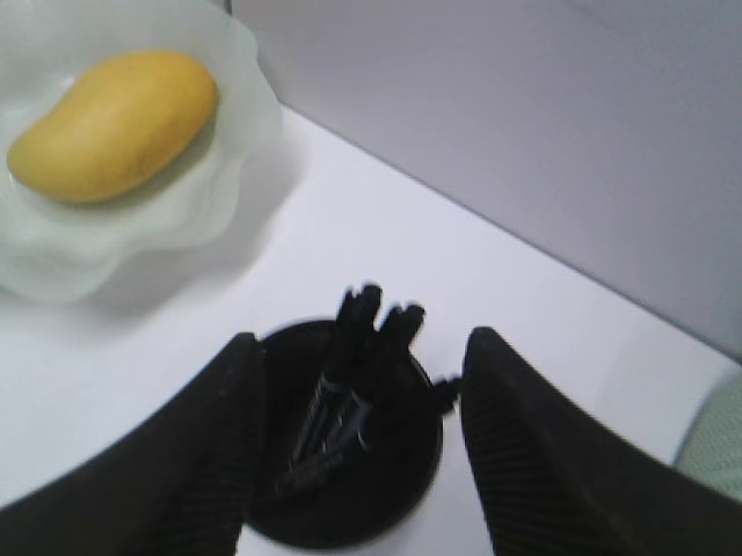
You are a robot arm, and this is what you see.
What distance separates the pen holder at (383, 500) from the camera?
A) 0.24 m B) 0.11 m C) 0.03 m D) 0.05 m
A) 0.24 m
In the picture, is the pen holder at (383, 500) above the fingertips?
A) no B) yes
A) no
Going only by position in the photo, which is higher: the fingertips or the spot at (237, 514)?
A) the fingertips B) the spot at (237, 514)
A) the fingertips
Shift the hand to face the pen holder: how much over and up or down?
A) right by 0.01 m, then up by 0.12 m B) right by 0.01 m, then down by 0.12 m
B) right by 0.01 m, then down by 0.12 m
